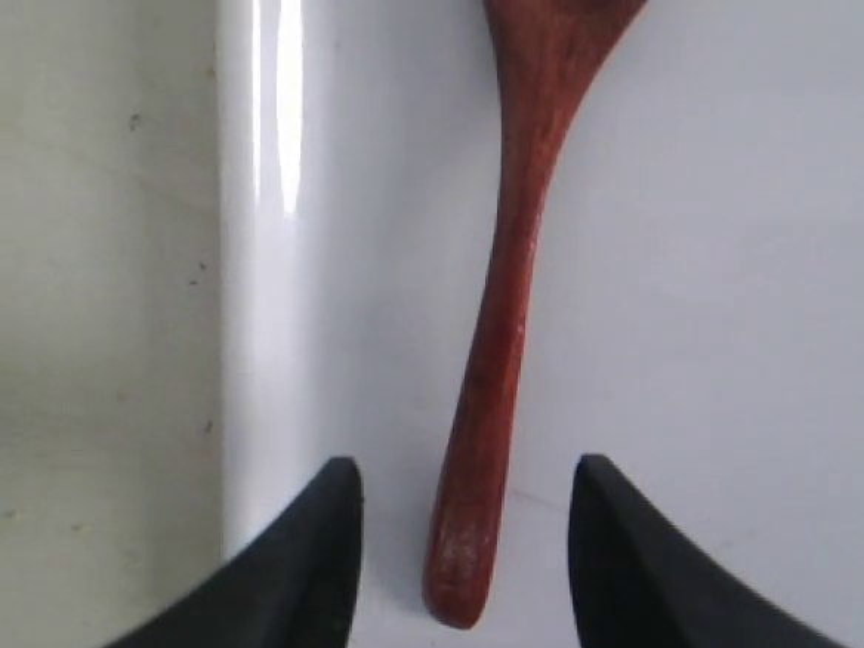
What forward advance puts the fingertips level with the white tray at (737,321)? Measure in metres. Roughly 0.041 metres.
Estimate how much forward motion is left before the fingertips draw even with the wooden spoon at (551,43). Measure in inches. About 1.5 inches.
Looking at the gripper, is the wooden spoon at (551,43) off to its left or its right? Pretty sure it's right.
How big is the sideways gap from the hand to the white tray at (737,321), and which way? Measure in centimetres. That's 5.6 centimetres to the right.
